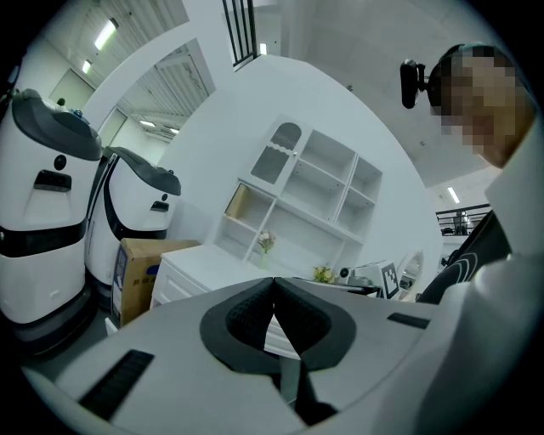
**Question:** What's the range from the camera to the spot at pixel 288,138?
**Answer:** 0.906 m.

**Question:** From the camera's point of view, is the spot at pixel 216,281 more than 0.7 m away? Yes or no?
**Answer:** No.

**Question:** Need depth of the spot at pixel 286,245 from the camera.
**Answer:** 1.072 m.

**Question:** What is the true 3D distance from the spot at pixel 286,245 to the spot at pixel 372,175?
**Answer:** 1.033 m.

**Question:** Am I right that the spot at pixel 313,210 is closer to the camera than the spot at pixel 268,234, or not? Yes or no?
**Answer:** No.

